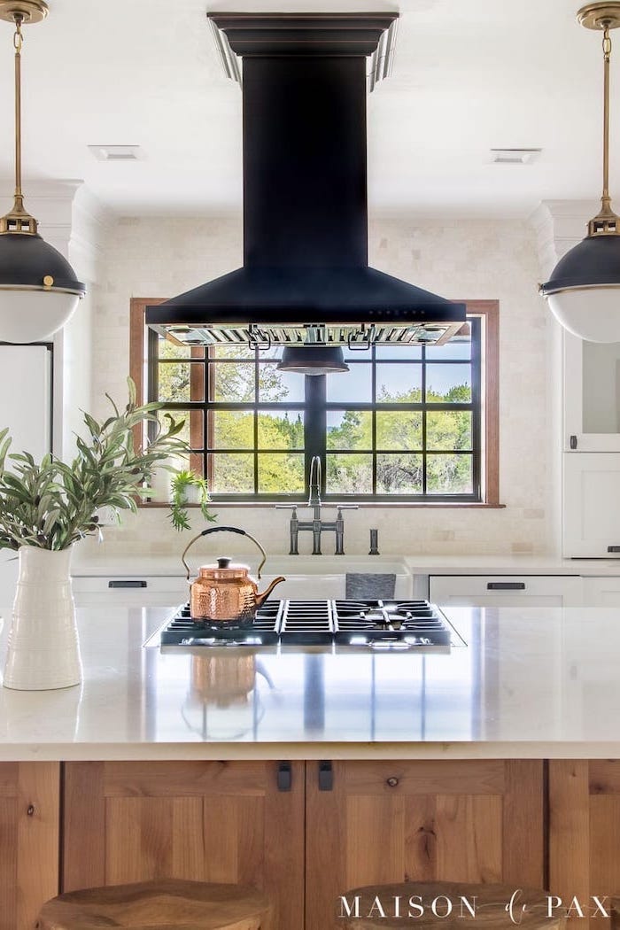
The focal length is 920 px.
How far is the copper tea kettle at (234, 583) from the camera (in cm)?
263.3
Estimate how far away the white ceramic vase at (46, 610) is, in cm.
210.5
